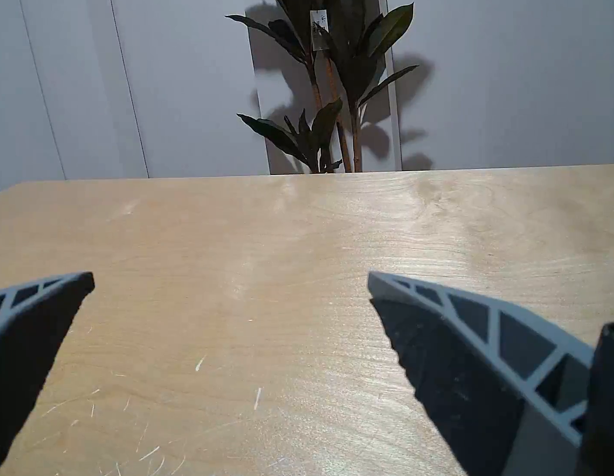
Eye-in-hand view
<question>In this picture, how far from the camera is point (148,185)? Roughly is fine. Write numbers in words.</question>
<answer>sixty-eight centimetres</answer>
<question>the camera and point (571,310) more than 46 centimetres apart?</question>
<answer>no</answer>
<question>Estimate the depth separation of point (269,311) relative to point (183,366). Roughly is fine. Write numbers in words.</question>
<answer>five centimetres</answer>
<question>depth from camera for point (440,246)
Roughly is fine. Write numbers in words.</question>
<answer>forty centimetres</answer>
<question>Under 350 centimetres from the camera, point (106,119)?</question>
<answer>yes</answer>
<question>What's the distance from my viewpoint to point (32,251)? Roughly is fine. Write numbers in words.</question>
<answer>forty-nine centimetres</answer>
